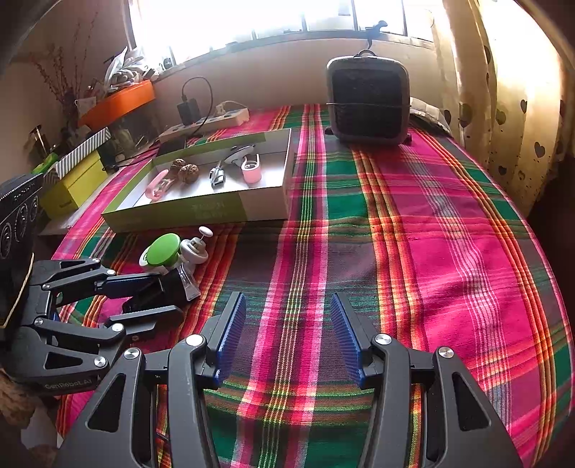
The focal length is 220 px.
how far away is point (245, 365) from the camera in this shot About 0.117 m.
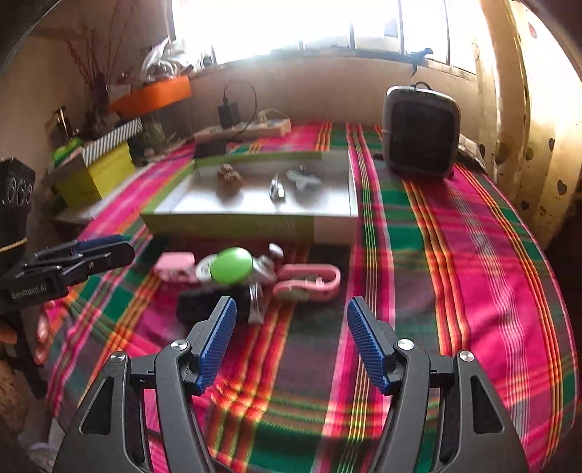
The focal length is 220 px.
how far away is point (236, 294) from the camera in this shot About 0.152 m.
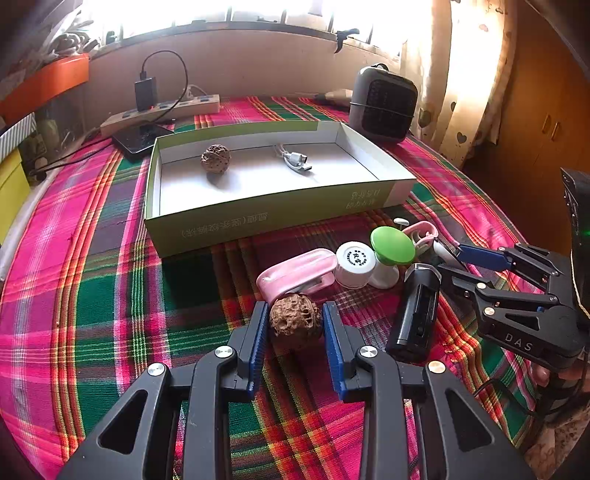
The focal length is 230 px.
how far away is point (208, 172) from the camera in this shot About 0.216 m.
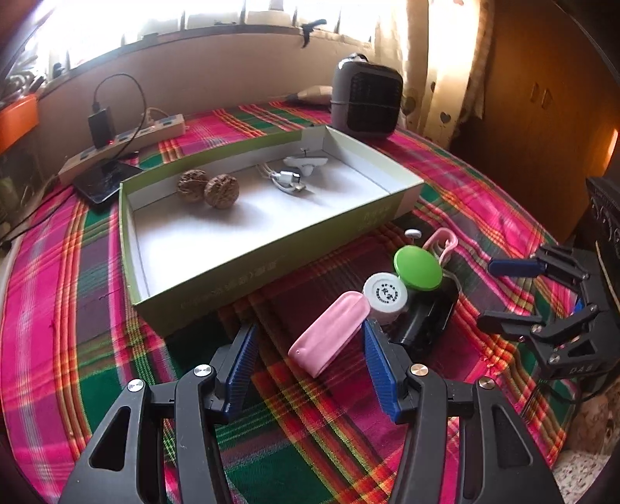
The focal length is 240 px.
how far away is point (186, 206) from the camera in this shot About 0.189 m.
